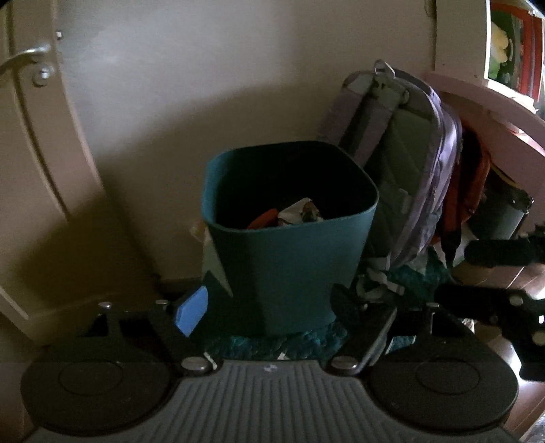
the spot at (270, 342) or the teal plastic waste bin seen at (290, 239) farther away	The spot at (270, 342)
